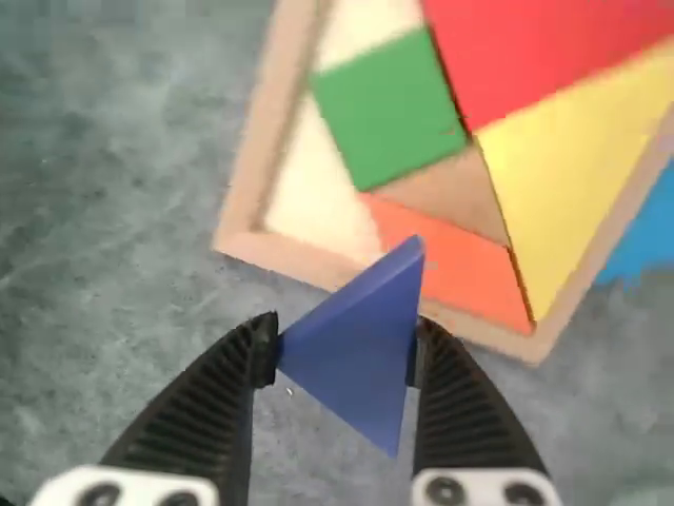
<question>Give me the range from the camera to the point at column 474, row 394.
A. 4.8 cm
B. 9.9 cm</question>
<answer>B</answer>
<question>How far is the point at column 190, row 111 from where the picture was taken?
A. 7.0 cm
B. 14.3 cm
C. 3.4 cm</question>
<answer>B</answer>
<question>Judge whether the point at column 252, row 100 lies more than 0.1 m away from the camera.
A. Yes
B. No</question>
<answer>A</answer>
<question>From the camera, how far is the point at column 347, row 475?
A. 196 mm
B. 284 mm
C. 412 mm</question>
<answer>A</answer>
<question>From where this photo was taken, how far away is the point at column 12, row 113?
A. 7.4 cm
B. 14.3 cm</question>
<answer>B</answer>
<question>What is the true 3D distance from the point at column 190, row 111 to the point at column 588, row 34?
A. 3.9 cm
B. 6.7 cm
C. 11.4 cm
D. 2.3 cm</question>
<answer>C</answer>
